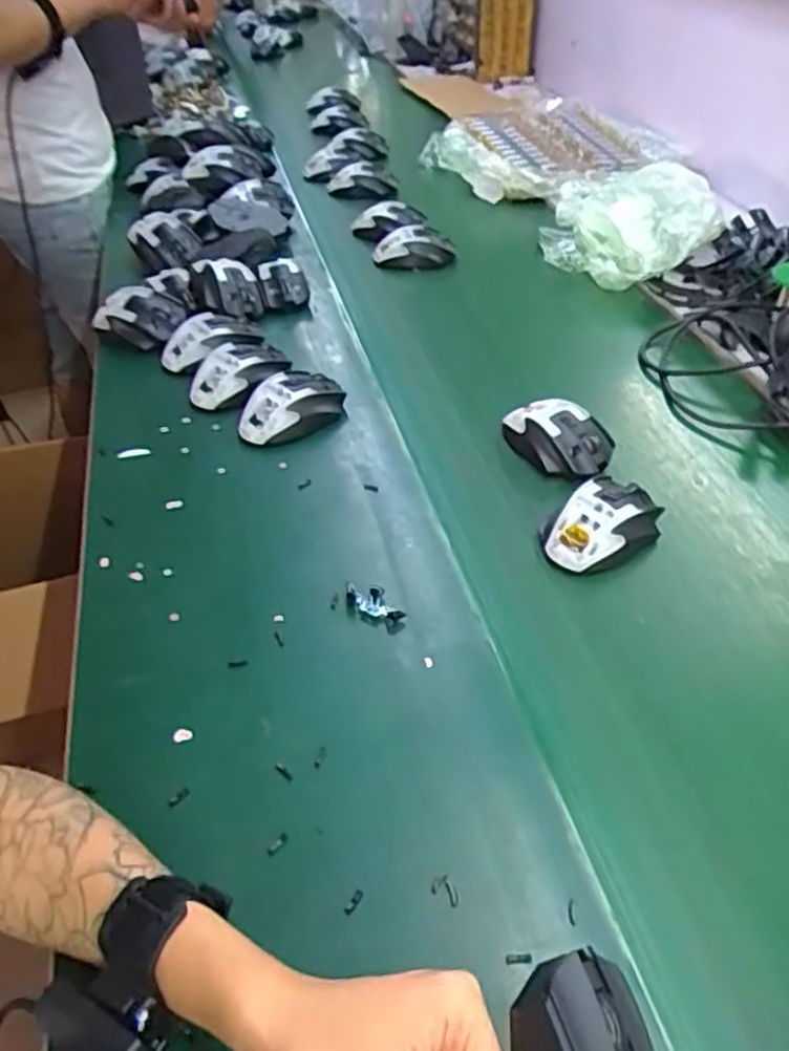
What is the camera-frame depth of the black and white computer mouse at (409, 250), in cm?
107.7
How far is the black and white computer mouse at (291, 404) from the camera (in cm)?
75.9
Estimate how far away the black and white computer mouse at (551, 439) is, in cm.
73.3
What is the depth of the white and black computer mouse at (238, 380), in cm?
80.2
